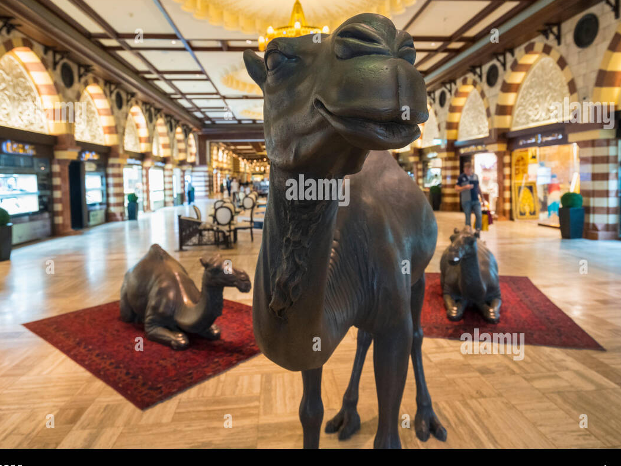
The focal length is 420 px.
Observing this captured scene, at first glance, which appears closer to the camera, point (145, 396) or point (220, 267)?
point (145, 396)

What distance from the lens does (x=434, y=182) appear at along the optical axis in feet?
76.9

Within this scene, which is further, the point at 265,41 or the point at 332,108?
the point at 265,41

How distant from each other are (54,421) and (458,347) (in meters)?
3.57

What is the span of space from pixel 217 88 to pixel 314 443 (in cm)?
2159

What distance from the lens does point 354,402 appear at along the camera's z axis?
9.49ft

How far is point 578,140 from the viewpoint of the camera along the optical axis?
11677mm

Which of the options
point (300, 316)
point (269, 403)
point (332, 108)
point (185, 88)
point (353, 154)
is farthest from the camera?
point (185, 88)

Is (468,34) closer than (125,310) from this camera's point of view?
No

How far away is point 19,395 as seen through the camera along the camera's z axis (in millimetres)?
3523

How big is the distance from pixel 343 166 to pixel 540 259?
29.7 feet

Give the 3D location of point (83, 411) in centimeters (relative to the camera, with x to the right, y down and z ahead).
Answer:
(-169, 132, 323)

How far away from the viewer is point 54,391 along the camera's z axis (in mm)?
3581

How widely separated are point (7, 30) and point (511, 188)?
55.4ft

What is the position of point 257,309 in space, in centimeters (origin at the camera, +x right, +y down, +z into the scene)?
(-17, 25, 140)

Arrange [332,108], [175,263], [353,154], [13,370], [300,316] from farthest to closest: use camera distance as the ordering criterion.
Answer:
[175,263], [13,370], [300,316], [353,154], [332,108]

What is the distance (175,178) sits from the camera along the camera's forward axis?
3173 centimetres

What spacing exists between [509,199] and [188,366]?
15.6m

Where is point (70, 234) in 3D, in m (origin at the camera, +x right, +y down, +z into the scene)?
(-8.16, 0.04, 14.58)

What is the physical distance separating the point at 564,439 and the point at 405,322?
176 cm

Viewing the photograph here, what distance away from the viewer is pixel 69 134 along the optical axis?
14145 mm

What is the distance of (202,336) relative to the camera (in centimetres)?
459

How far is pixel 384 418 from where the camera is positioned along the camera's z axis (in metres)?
1.89
